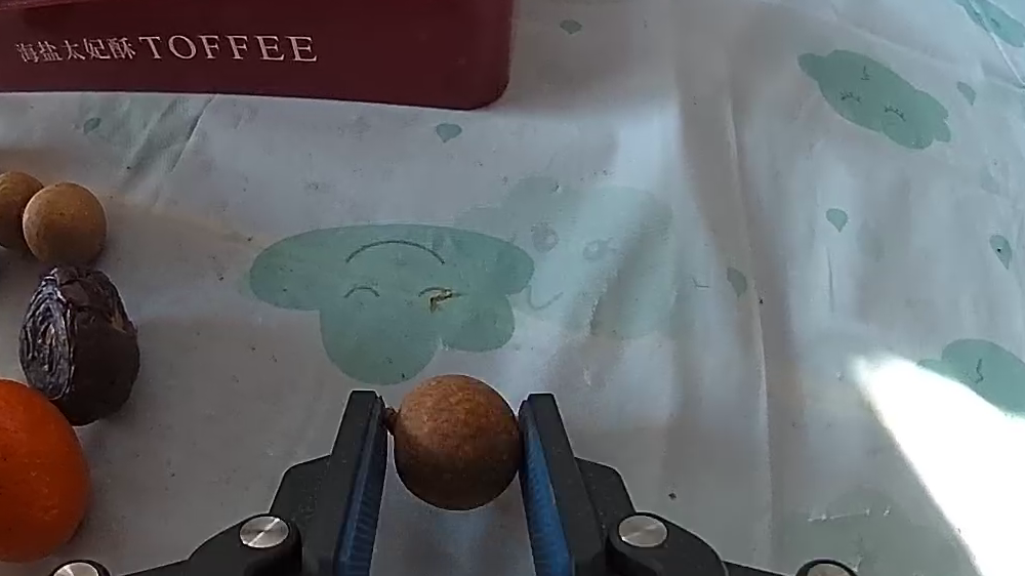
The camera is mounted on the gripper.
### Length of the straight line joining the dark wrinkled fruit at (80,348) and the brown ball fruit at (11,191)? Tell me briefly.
6.8 cm or so.

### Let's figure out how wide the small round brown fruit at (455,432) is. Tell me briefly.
roughly 2.3 cm

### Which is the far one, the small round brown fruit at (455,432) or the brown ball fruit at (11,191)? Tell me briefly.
The brown ball fruit is further.

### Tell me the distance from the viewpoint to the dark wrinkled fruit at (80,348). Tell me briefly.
Somewhere near 11.8 cm.

